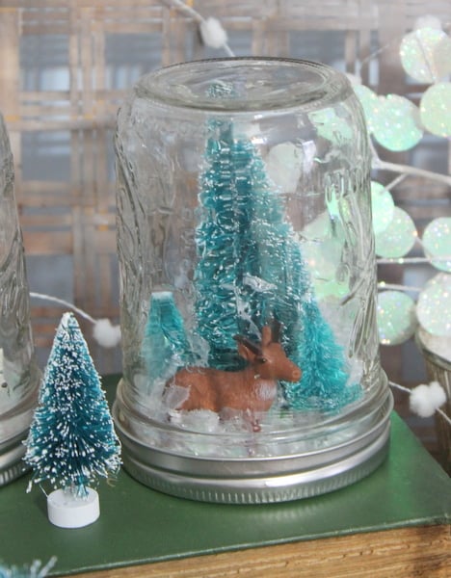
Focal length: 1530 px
Q1. Less than 60 inches from the camera: is that where the white pom pom garland at pixel (x=427, y=399) is? Write 1 for yes and 0 for no.
A1. 1

Q2. Would you say pixel (x=15, y=91) is behind the snow-tipped bottle brush tree at pixel (x=72, y=431), depth-wise, from the camera's view? Write 1 for yes and 0 for no.
A2. 1

Q3. Can you tell how far the reindeer figurine at pixel (x=240, y=382) is from the camera in inches?
A3. 19.7 inches

Q4. Tell me how far into the scene the glittery round ornament at pixel (x=396, y=123) sits, measured from the camera. Report lengths in inches.
A4. 23.0 inches

Q5. How distant is the clear glass jar at pixel (x=249, y=281) from the white pom pom garland at pixel (x=427, y=399) in inches?
A5. 4.1 inches

Q6. What depth does the camera see the clear glass jar at pixel (x=249, y=281) at in inches?
A6. 19.8 inches

